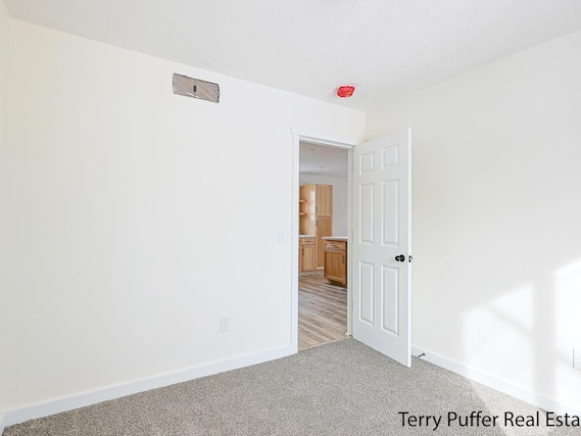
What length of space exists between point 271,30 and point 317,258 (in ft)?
21.3

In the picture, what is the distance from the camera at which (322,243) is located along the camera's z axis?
8.17 meters

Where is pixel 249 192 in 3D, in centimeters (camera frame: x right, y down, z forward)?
(-35, -21, 264)

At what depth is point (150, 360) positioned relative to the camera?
2.21 m

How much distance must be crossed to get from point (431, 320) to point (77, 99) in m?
3.19

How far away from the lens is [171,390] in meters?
2.19

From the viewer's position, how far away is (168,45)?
6.84 ft

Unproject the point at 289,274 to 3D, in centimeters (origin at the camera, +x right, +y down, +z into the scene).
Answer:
(-1, 51, 287)

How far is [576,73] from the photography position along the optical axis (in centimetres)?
201

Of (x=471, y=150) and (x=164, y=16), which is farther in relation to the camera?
(x=471, y=150)

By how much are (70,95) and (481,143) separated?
290 cm

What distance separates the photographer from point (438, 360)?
2719mm

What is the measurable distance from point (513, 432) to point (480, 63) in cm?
243

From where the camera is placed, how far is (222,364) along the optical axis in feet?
8.19

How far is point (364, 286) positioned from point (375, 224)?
642mm

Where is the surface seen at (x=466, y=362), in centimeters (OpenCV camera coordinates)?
(138, 114, 254)

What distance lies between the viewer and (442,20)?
6.12 ft

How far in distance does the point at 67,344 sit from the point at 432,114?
326 centimetres

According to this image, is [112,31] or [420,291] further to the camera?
[420,291]

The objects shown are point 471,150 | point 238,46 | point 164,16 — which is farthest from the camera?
point 471,150

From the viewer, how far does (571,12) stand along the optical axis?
1813 mm

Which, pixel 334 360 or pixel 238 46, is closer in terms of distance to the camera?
pixel 238 46

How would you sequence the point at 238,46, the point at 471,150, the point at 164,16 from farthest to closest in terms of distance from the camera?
the point at 471,150, the point at 238,46, the point at 164,16
